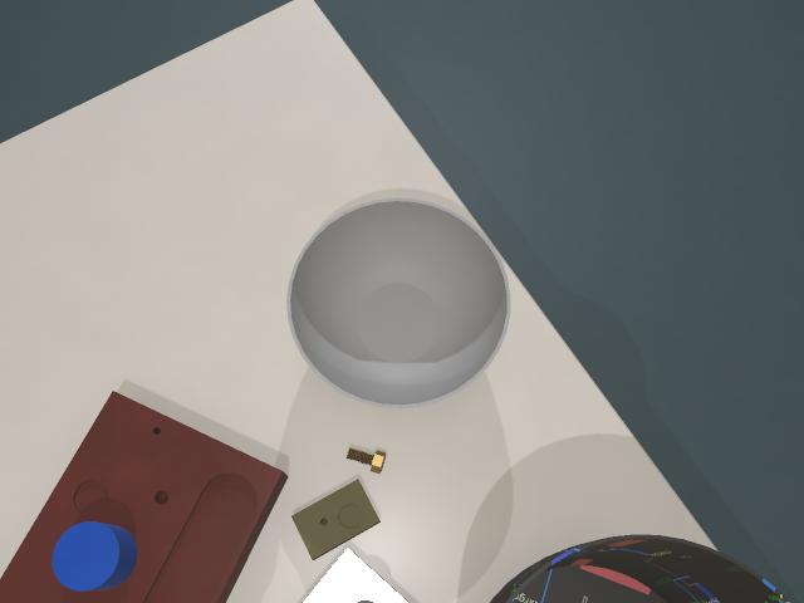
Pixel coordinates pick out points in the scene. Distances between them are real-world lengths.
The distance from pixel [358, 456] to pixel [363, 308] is 13.2 centimeters.
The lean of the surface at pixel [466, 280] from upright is 40°.
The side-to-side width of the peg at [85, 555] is 4.7 centimeters.
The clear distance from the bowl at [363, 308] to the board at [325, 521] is 6.5 centimeters.
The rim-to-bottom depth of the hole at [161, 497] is 1.1 centimeters.
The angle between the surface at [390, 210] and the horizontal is 73°.
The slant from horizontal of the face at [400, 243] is 49°.
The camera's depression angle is 70°.
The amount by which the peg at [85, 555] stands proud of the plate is 4.0 centimeters.
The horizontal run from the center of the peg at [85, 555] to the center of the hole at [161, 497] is 5.7 centimeters.
